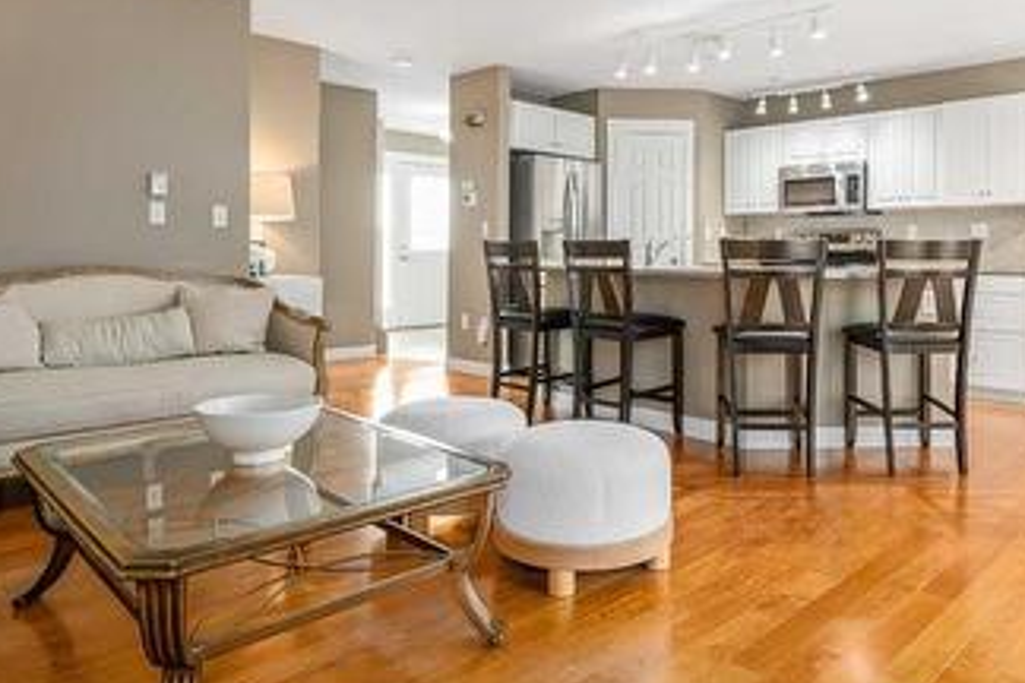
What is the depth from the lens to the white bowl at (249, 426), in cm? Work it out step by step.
Edge pixels: (193, 411), (321, 411)
True span across the view: about 29.9 cm
Apparent span = 321 - 193 = 128 px
Focal length: about 740 px
Distance = focal length * true span / apparent span = 740 * 29.9 / 128 = 172.9 cm
